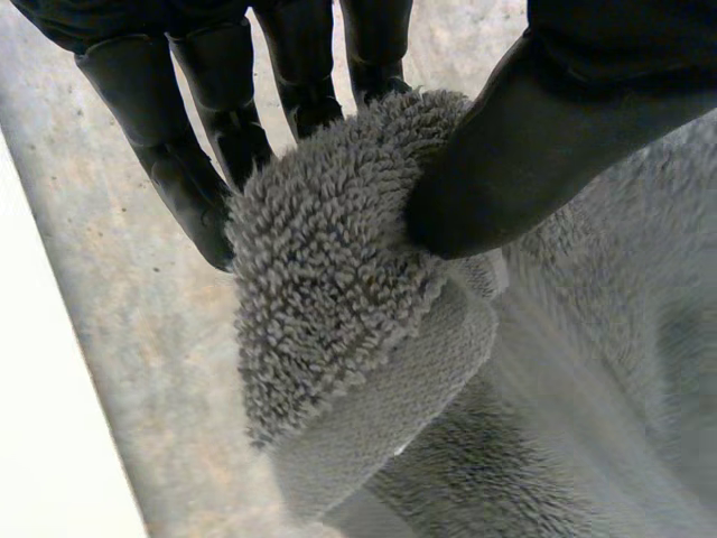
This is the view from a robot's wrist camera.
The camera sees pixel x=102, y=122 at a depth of 0.571 metres.
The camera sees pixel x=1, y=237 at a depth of 0.531 metres.
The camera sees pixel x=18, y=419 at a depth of 0.503 metres.
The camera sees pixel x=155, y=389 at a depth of 0.568 metres.
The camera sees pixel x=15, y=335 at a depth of 0.521 metres.
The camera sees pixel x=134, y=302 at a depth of 0.570 metres.
